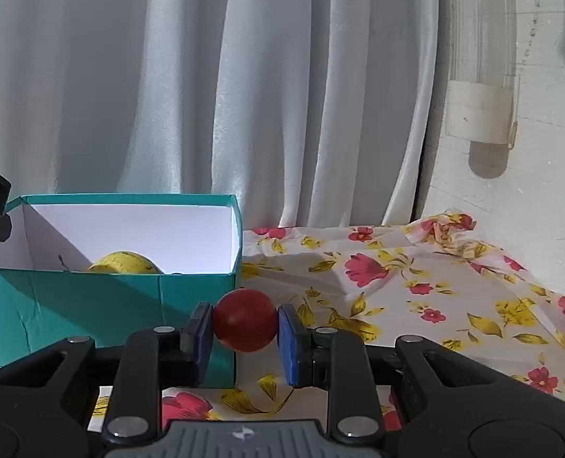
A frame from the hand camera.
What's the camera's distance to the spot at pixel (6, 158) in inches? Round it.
17 inches.
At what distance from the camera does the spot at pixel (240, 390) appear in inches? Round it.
12 inches.
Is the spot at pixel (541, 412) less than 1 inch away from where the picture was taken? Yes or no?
No.
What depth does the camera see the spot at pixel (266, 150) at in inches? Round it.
22 inches.
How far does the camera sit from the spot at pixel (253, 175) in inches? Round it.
23 inches.
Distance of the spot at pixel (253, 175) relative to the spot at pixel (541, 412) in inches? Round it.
21 inches.
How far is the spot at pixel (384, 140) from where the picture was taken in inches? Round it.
25 inches.
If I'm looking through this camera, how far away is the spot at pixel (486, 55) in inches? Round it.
19 inches.
